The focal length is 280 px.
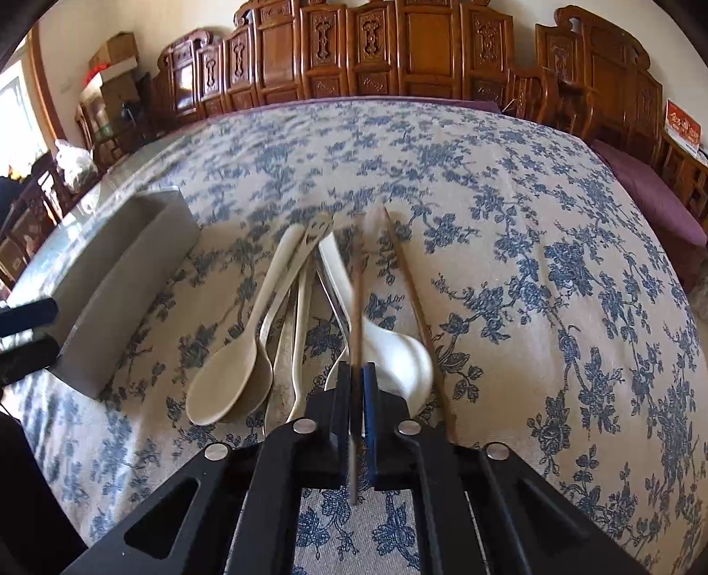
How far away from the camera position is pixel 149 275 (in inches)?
7.80

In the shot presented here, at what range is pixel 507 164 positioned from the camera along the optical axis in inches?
11.84

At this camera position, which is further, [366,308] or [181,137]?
[181,137]

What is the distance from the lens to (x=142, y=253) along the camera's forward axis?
0.614 ft

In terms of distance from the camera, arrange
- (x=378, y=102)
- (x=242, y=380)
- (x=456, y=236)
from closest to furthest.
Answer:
1. (x=242, y=380)
2. (x=456, y=236)
3. (x=378, y=102)

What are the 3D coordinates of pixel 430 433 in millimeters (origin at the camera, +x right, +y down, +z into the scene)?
(23, 43, 74)

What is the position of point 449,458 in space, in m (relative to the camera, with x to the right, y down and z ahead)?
(0.026, 0.045, 0.063)

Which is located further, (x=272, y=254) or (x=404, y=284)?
(x=272, y=254)

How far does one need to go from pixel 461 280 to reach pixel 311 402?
139mm

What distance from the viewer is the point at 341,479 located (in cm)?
6.2

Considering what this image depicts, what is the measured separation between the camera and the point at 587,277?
0.579 ft

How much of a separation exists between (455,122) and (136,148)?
185.7 cm

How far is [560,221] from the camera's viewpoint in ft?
0.730

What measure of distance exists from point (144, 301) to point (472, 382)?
0.842 ft

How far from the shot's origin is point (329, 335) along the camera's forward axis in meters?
0.170

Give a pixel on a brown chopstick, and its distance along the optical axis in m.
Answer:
(356, 309), 0.170 m

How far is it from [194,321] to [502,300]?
22.2cm

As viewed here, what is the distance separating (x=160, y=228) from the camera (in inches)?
7.97
